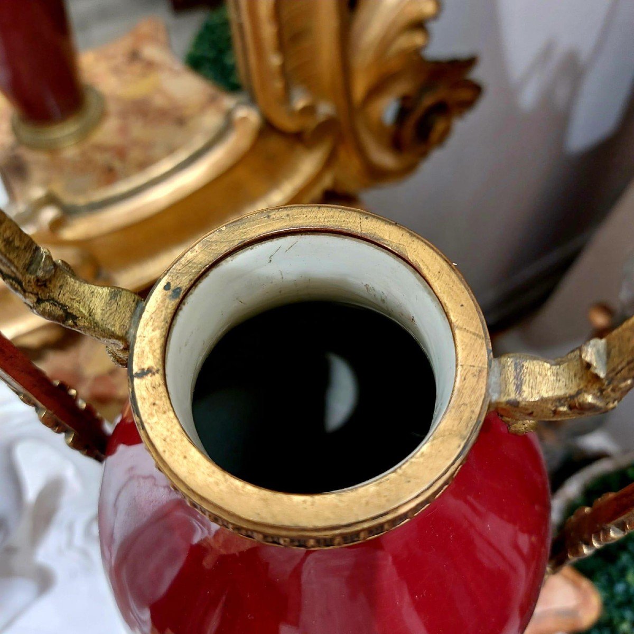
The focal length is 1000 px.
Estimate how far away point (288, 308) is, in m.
0.383
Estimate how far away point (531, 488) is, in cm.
37.1
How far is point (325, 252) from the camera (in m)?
0.354
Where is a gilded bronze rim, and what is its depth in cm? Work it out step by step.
Location: (321, 507)
Edge pixels: (133, 413), (486, 375)
Size in the image = sqrt((486 - 133)**2 + (413 - 375)**2) = 355 px
True size ~ 11.0 cm
Distance = focal length * true size / size in the image = 1000 * 11.0 / 355 = 31.0 cm
